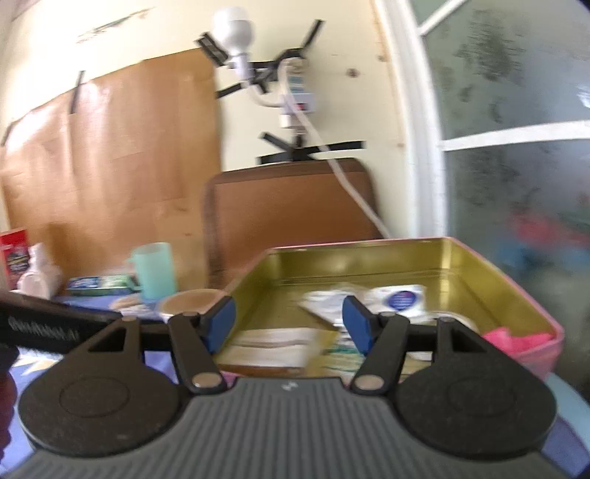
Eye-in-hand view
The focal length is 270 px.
Distance between the spot at pixel (x=192, y=299) and the flat green-blue pack at pixel (x=100, y=284) please
In m, please.
0.374 m
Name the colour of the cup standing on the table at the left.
Light teal green
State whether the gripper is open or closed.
Open
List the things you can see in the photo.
There is an open bin with packets and a pink item in it, a cup, a bowl, a flat pack, a light bulb on a wall fixture with a cable, a brown sheet and a brown panel against the wall, a frosted glass panel and a black gripper with blue tips.
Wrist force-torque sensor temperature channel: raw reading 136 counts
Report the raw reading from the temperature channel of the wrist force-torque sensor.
The temperature channel reads 136 counts.
